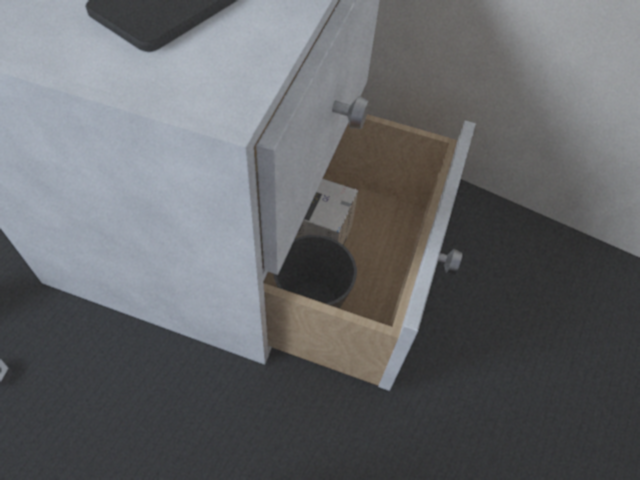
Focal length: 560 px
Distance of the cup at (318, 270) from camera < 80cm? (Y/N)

Y

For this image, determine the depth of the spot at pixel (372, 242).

69.5cm

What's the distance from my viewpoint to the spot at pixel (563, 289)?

68.7cm

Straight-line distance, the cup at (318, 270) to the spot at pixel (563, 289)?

30.7cm

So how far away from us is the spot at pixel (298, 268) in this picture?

63.0cm

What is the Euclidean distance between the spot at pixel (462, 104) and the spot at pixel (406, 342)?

33.7cm

